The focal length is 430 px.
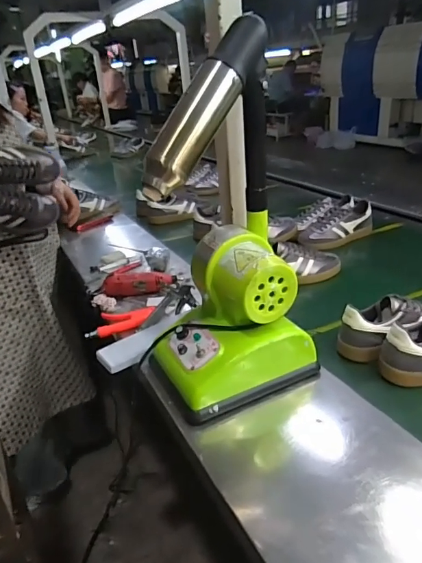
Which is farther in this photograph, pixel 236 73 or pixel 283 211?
pixel 283 211

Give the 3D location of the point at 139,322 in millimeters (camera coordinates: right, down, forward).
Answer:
(-145, 84, 873)

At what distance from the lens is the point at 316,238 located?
4.140 feet

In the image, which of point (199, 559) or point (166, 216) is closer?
point (199, 559)

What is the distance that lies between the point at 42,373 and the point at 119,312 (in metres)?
0.395

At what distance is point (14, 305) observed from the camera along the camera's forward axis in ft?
3.654

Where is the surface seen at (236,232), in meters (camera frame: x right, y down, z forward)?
(0.041, -0.078, 0.683)

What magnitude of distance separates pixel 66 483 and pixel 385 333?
112.4cm

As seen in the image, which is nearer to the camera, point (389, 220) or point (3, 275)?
point (3, 275)

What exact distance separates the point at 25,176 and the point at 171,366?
619 millimetres

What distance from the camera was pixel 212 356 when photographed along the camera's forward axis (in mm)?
646

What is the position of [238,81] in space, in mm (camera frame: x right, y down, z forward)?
(35, -260, 560)

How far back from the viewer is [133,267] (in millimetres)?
1141

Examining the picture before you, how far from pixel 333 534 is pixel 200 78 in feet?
1.893

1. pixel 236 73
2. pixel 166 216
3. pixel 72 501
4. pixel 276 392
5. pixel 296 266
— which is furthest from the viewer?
pixel 166 216

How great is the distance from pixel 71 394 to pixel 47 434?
0.481 ft

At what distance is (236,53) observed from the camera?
0.564 m

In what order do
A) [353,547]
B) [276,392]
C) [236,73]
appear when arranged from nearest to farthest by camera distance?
[353,547] → [236,73] → [276,392]

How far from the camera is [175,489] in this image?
4.206 ft

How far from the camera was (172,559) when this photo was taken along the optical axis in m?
1.170

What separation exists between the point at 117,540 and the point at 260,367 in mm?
918

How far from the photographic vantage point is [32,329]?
1155 millimetres

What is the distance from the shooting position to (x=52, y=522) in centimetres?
126.7
